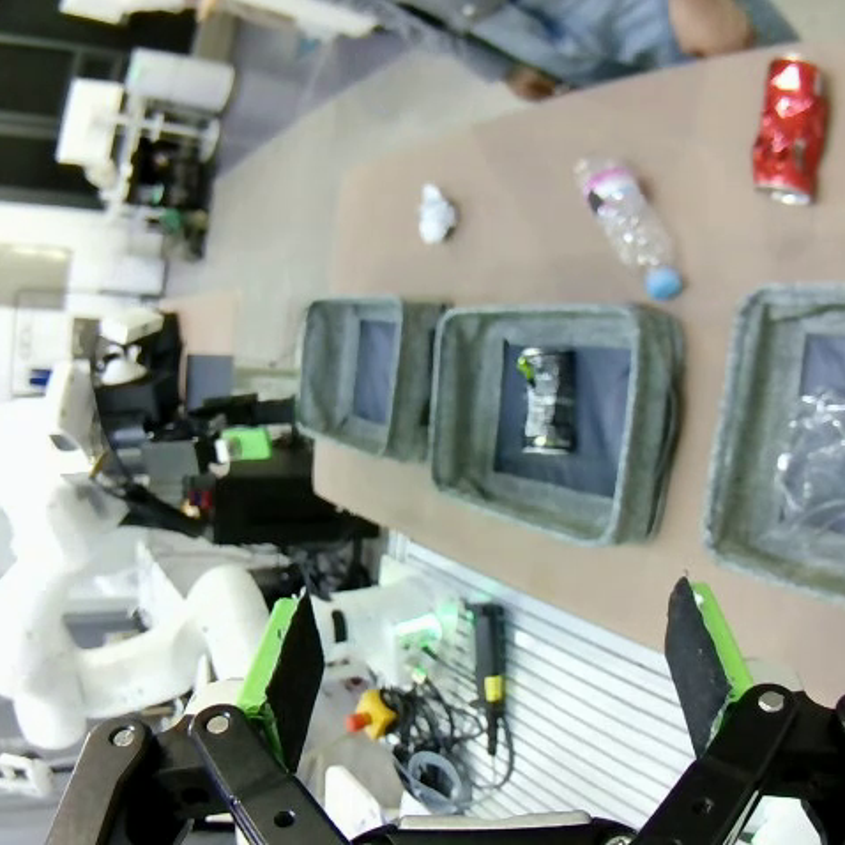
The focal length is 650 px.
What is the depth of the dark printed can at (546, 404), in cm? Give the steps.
Real size ~ 11.0 cm
Endpoints: (544, 348), (549, 452)
Size in the image = sqrt((549 - 544)**2 + (452 - 348)**2) = 104 px
Depth = focal length * real size / size in the image = 650 * 11.0 / 104 = 68.8 cm
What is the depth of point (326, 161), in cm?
323.9
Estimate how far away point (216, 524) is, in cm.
204.2
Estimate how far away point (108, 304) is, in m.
5.970
